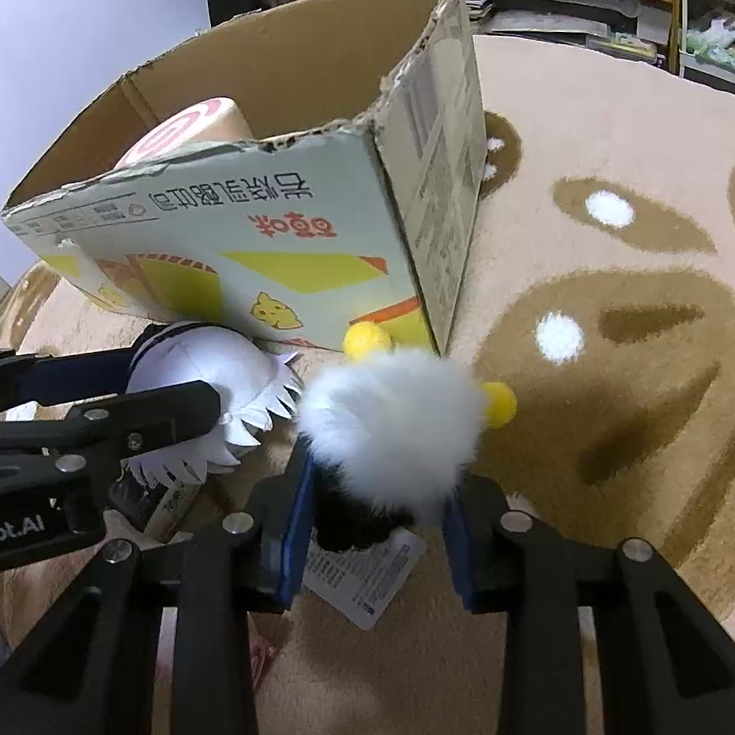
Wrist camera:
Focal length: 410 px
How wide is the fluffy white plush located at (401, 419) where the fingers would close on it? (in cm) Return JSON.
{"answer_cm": 4.8}
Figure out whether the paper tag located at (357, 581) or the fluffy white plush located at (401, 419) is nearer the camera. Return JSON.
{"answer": "fluffy white plush"}
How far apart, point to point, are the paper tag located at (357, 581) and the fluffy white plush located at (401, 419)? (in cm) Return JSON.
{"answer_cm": 7.1}
